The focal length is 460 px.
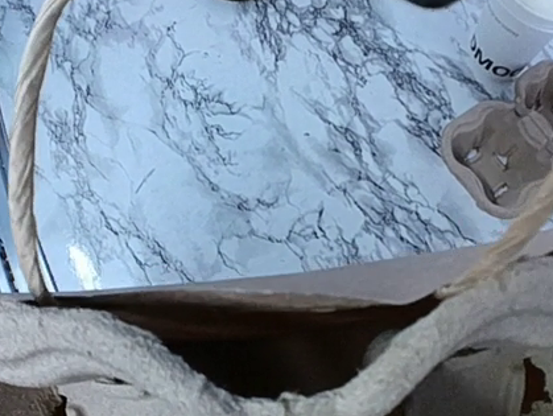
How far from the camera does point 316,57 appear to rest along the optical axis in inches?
18.20

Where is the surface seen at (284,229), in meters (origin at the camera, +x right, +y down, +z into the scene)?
(0.007, 0.019, 0.402)

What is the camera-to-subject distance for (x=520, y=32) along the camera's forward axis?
1.190 feet

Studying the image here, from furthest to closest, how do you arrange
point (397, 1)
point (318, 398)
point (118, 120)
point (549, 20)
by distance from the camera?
point (397, 1) → point (118, 120) → point (549, 20) → point (318, 398)

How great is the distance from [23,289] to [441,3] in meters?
0.443

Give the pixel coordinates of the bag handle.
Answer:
(24,141)

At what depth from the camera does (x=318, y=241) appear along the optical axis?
1.307 ft

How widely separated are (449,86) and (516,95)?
77 mm

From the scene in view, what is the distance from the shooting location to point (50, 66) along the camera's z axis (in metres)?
0.472

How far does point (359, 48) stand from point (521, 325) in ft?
1.460

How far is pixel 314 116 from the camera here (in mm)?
438

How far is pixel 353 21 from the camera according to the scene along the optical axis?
47.9 centimetres

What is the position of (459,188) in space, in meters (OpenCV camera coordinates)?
(0.175, -0.020, 0.412)

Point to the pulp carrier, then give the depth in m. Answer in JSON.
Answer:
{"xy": [11, 354], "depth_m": 0.069}

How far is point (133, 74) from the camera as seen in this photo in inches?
18.18

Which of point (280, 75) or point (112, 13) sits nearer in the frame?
point (280, 75)

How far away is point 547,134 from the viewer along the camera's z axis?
377mm

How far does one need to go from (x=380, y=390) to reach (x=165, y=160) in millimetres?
392

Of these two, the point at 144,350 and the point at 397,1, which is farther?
the point at 397,1
